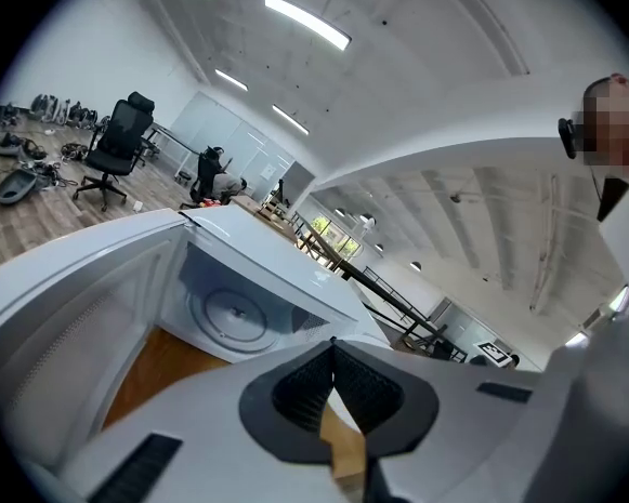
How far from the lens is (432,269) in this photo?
5329mm

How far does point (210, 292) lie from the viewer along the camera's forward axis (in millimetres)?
387

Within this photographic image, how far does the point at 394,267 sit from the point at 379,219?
2.054m

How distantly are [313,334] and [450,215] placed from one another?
4876 millimetres

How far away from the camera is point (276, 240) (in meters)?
0.411

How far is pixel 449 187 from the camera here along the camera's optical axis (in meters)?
2.854

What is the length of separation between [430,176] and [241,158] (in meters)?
5.272

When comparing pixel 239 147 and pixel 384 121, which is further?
pixel 239 147

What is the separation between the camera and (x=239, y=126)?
4.220 metres

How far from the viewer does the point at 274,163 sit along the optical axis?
485.5 centimetres

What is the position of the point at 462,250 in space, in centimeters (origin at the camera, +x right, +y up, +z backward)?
(463.3, 8.0, -398.7)

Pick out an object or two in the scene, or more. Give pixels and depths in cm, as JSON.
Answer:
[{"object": "empty turntable", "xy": [234, 315], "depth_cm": 38.5}]

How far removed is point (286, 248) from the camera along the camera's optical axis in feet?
1.357

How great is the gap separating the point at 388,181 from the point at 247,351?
17.863 feet

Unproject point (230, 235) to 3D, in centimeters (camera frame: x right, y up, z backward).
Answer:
(-13.3, 2.6, -24.6)

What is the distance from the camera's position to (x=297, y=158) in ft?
15.956

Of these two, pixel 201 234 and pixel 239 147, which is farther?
pixel 239 147

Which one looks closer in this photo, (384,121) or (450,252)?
(384,121)
